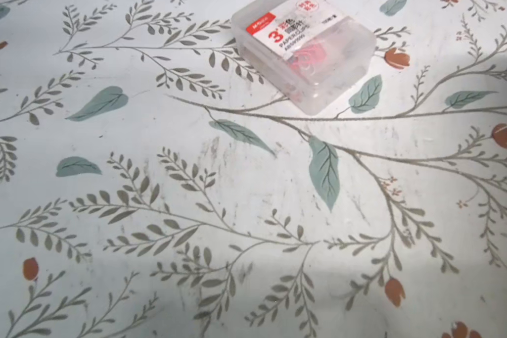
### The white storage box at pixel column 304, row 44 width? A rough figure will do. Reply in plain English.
Something like 7 cm.

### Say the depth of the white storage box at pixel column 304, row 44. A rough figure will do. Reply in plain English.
Estimated at 17 cm.

